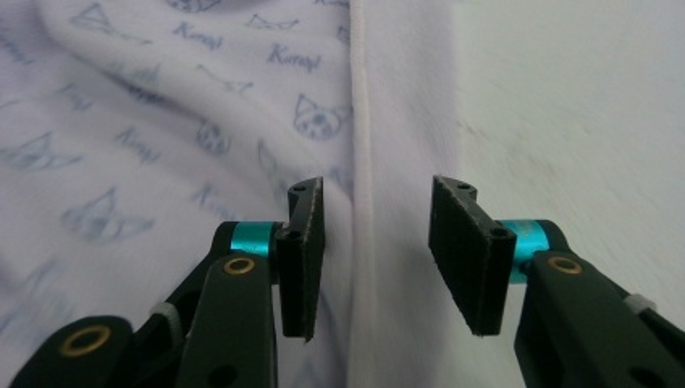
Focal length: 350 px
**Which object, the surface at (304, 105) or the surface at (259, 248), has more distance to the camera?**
surface at (304, 105)

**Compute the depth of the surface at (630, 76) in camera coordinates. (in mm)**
166

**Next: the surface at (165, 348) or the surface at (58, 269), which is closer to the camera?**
surface at (165, 348)

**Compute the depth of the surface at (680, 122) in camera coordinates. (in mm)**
150

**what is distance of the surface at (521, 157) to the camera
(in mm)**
144

